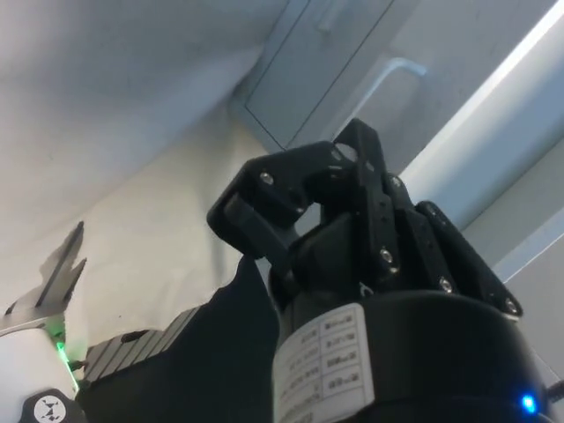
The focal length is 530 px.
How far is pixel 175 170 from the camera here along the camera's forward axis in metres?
0.658

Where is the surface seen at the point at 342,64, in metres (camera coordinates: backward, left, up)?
(-0.526, -0.057, 0.153)

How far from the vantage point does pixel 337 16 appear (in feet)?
1.716

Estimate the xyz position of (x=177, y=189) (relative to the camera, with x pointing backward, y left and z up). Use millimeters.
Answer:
(-694, 137, 42)

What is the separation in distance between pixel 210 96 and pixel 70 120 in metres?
0.143

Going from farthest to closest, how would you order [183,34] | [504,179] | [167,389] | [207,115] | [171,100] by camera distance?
[167,389] > [207,115] > [171,100] > [183,34] > [504,179]

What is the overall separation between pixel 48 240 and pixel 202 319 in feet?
2.092

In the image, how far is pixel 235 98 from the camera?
613mm

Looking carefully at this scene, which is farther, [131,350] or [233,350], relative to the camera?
[233,350]

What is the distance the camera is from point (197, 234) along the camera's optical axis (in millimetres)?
837

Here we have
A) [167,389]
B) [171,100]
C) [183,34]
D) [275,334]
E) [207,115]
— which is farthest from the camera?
[275,334]

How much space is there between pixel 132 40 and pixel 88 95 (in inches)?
2.51

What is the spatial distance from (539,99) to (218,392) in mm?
974

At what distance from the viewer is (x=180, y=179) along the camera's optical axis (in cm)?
68.0

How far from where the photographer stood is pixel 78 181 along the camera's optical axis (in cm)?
55.0

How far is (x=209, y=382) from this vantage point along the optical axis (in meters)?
1.205

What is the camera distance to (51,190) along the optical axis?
21.17 inches

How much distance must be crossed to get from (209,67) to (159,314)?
560 mm

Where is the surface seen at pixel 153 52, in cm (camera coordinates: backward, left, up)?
(-48.9, 11.8, 15.3)

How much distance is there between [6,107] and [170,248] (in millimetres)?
405

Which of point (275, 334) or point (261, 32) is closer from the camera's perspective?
point (261, 32)

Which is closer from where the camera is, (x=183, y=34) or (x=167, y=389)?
(x=183, y=34)

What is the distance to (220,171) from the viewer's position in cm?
72.5
